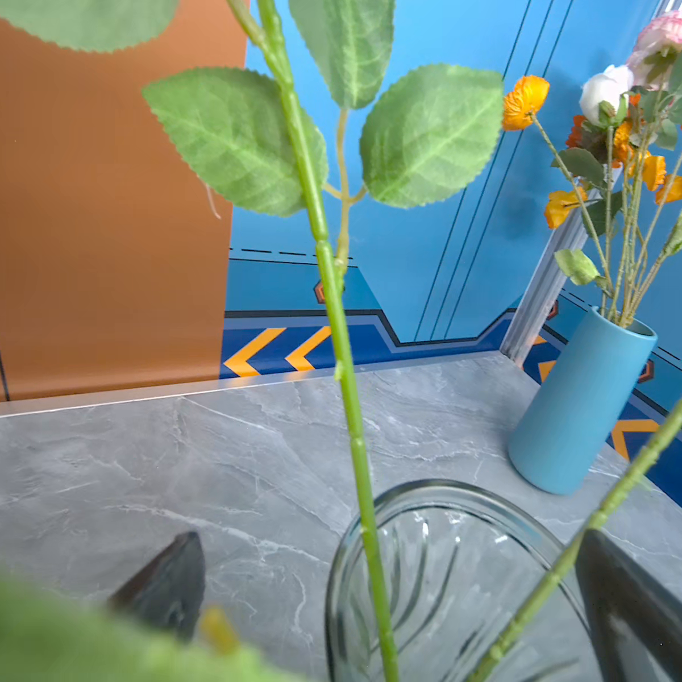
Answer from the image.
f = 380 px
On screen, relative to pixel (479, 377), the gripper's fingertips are lower.
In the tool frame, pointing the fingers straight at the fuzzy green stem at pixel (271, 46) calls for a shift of 2.7 centimeters to the left and 10.4 centimeters up.
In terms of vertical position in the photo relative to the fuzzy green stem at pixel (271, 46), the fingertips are further down.
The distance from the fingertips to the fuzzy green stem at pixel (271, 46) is 11.9 centimeters.
